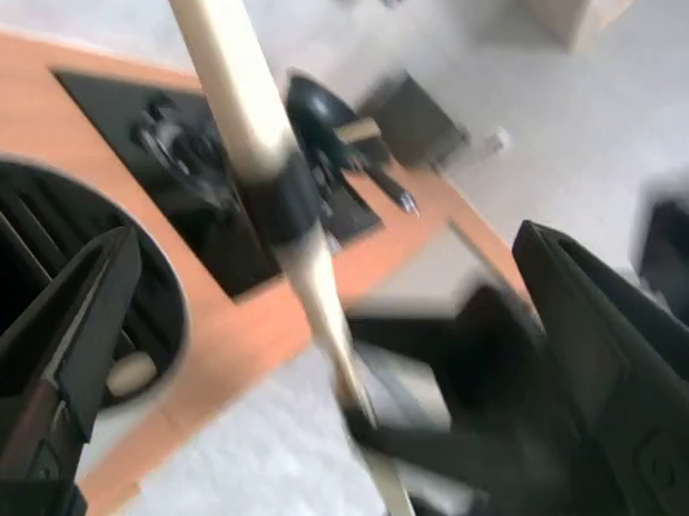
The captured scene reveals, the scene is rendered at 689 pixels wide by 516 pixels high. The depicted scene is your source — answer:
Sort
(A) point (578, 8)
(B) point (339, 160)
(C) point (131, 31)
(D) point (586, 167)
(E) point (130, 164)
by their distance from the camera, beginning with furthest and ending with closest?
(D) point (586, 167) > (A) point (578, 8) > (B) point (339, 160) > (C) point (131, 31) > (E) point (130, 164)

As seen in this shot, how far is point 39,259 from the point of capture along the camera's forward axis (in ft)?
0.647

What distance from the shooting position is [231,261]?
668mm

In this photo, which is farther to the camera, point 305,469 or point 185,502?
point 305,469

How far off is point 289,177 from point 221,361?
455mm

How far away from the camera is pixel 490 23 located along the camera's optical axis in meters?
2.274

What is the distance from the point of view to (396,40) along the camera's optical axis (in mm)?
1698

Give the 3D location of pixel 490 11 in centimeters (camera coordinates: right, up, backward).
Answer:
(60.7, 103.3, -216.0)

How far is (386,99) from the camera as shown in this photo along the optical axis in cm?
194.3

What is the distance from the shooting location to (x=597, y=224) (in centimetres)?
225.3

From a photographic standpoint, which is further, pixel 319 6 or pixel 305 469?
pixel 305 469

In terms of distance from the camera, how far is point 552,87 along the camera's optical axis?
224.2cm

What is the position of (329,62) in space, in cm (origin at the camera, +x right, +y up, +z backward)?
(-4.8, 57.2, -146.6)

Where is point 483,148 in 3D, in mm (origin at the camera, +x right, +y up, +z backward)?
(627, 501, -2364)

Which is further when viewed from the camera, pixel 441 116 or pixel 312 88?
pixel 441 116

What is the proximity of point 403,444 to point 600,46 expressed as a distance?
2.447 meters

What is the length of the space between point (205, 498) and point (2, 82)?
3.810ft

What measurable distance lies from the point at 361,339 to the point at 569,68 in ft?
7.772

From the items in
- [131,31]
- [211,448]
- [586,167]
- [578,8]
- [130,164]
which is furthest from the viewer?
[586,167]

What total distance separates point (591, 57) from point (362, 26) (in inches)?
48.74

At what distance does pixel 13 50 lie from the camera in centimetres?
58.5

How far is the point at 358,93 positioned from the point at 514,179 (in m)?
0.897

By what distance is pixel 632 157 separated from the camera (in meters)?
2.180
